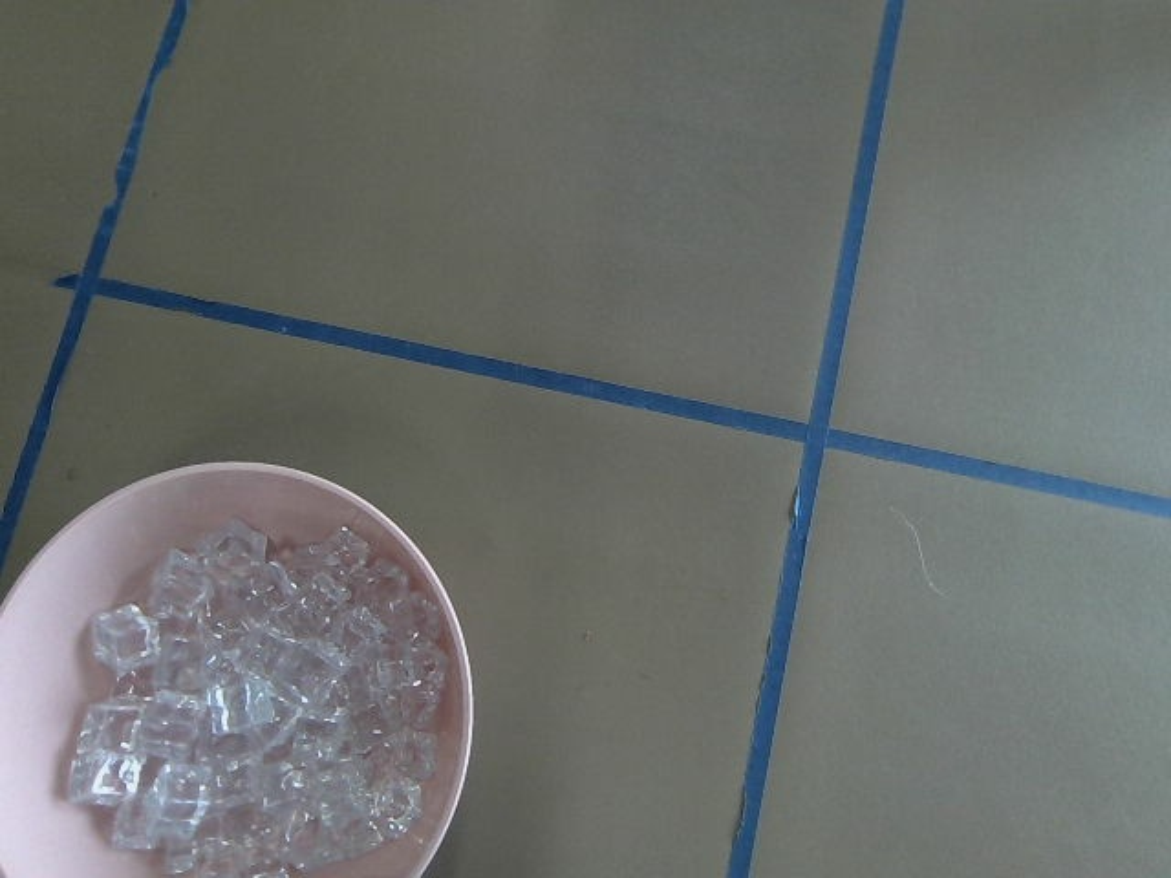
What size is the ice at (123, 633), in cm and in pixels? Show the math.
True size ~ 2.8 cm
Edges: (115, 610), (136, 667)
Size in the image = sqrt((136 - 115)**2 + (667 - 610)**2) = 61 px
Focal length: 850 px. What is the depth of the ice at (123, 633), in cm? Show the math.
Distance from the camera = focal length * true size / size in the image = 850 * 2.8 / 61 = 39.0 cm
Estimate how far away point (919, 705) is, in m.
0.422
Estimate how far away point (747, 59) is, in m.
0.481
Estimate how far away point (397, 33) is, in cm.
48.7
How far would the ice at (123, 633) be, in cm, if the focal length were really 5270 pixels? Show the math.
Distance from the camera = focal length * true size / size in the image = 5270 * 2.8 / 61 = 241.9 cm
